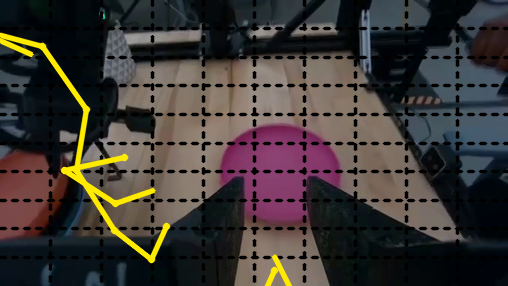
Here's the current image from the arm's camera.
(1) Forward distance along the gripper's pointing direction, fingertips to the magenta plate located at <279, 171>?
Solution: 31.3 centimetres
